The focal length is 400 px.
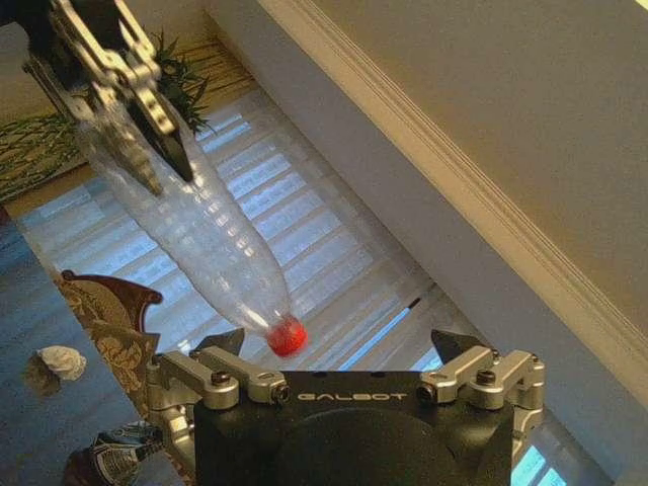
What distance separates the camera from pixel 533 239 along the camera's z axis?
6.399ft

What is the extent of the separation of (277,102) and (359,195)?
3.053ft

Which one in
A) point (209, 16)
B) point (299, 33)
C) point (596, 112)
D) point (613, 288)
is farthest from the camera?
point (209, 16)

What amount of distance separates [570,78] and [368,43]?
1079 millimetres

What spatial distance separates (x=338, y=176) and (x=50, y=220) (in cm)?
196.4

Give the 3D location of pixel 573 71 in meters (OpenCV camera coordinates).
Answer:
(0.925, -0.638, 1.427)

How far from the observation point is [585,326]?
72.63 inches

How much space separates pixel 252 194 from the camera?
9.251ft

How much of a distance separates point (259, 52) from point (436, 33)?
1.315m

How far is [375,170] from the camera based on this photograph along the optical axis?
2.365 m

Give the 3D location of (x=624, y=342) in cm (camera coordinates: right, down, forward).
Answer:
(142.4, 45.1, 183.3)

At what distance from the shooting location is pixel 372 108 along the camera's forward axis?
214.1cm

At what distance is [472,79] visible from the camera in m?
1.769

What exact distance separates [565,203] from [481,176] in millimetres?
415

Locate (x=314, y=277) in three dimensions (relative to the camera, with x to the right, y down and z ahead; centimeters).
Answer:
(-3.4, 21.2, 266.9)

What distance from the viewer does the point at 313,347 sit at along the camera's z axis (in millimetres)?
2471

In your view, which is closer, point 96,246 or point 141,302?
point 141,302

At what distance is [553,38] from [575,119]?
12.38 inches

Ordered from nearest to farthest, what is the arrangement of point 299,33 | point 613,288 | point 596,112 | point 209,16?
point 596,112 → point 613,288 → point 299,33 → point 209,16

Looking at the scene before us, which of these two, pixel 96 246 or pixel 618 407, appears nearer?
pixel 618 407

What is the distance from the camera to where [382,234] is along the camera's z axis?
2.867 meters

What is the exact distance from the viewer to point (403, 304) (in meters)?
2.706

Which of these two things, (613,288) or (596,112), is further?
(613,288)
